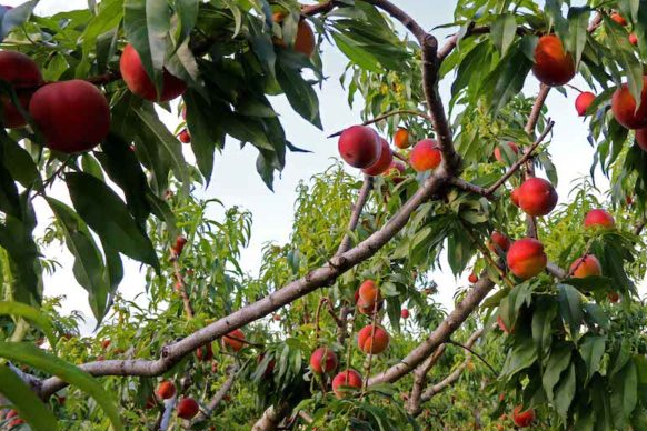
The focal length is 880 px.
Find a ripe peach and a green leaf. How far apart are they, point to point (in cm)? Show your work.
Ripe peach: pixel (71, 116), depth ≈ 76.8 cm
Green leaf: pixel (83, 258), depth ≈ 88.3 cm
Gap in the image plane ≈ 13.3 cm
Depth gap = 88.3 - 76.8 = 11.5 cm
Straight-line distance = sqrt(gap in the image plane^2 + depth gap^2) = sqrt(13.3^2 + 11.5^2) = 17.6 cm
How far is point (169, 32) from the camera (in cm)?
74.3
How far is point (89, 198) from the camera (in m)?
0.84
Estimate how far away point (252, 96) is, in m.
0.85
